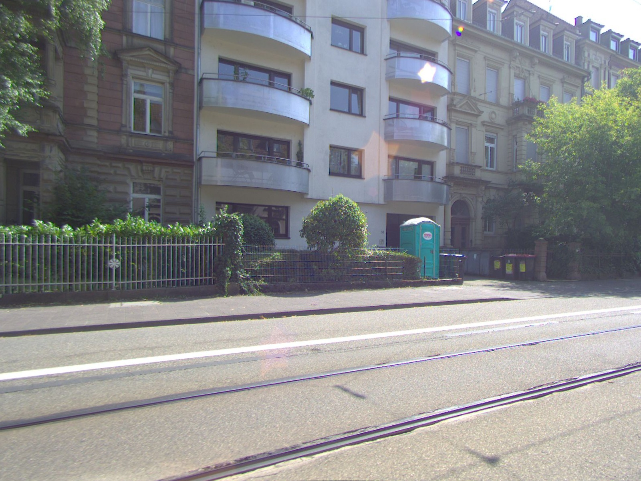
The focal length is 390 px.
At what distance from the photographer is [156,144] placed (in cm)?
1539

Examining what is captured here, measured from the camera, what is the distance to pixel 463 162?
21707 millimetres

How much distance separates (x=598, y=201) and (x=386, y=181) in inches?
376

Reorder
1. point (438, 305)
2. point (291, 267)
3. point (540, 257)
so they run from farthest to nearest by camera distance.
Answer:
point (540, 257) > point (291, 267) > point (438, 305)

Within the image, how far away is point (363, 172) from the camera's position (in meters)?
19.0

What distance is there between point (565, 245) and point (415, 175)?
28.0ft

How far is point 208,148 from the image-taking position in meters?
16.0

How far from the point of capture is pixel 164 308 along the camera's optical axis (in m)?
7.96

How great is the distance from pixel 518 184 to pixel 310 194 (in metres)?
13.4

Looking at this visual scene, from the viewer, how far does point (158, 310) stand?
7.94m

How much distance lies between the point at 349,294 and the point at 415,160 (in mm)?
12755

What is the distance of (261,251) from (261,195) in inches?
209

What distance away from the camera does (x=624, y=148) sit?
687 inches

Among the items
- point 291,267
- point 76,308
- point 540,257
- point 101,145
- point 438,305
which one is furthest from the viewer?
point 540,257

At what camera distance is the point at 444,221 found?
21.5 meters

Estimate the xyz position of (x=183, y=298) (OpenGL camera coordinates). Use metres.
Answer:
(-3.15, -1.30, -9.31)

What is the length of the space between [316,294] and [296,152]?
29.3ft

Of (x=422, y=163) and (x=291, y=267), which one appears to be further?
(x=422, y=163)

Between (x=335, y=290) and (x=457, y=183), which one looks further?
(x=457, y=183)

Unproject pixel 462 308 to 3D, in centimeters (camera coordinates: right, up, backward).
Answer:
(326, -150, -886)

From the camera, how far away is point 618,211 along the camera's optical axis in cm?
1828

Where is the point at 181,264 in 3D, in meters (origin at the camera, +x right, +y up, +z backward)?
(-4.15, -0.70, -12.10)

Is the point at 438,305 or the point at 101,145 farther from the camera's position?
the point at 101,145
